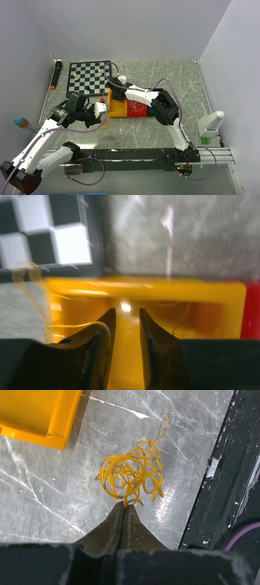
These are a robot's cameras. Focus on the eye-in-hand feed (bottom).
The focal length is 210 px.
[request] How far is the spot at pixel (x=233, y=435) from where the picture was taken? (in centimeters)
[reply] 29.9 cm
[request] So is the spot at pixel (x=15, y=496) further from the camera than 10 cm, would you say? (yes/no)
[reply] Yes
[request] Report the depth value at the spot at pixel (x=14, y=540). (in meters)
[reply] 0.318 m
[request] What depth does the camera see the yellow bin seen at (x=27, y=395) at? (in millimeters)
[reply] 293 mm
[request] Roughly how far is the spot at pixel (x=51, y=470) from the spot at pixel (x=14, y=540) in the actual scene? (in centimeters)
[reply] 11.7 cm
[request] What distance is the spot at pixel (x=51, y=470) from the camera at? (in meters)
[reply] 0.306 m
